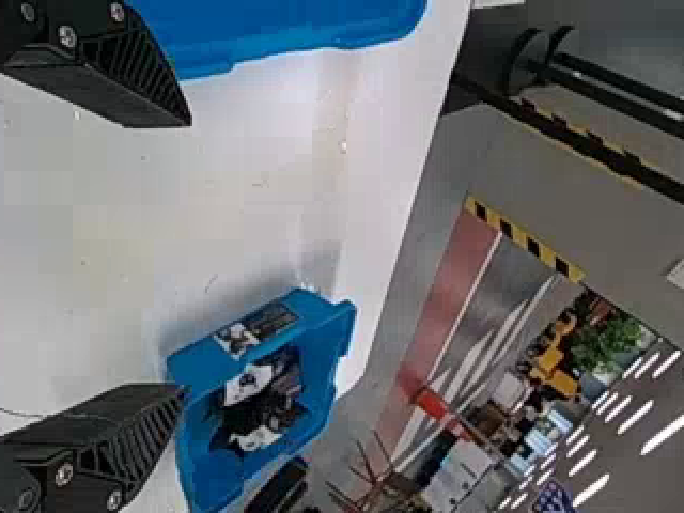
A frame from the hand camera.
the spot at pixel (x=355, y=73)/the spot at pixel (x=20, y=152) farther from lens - the spot at pixel (x=355, y=73)
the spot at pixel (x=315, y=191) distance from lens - 49.6 cm
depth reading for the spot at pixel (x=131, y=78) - 14.3 cm
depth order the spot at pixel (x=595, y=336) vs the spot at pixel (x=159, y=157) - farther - the spot at pixel (x=595, y=336)
